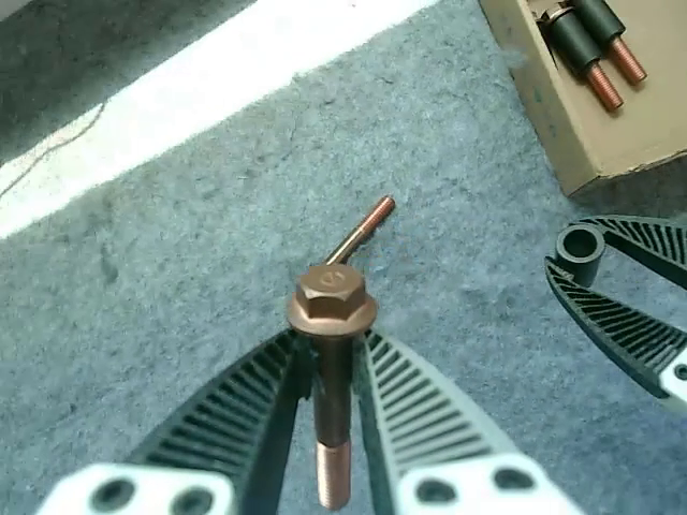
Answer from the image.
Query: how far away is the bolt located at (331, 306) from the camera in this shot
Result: 11.3 cm
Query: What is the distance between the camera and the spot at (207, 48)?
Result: 35.4 cm
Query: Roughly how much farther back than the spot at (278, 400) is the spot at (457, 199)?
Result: 21.5 cm
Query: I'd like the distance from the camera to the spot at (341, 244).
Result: 31.2 cm
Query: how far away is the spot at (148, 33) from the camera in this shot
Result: 36.3 cm
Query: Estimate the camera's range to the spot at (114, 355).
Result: 33.4 cm
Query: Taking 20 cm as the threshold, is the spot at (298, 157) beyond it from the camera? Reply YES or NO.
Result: YES
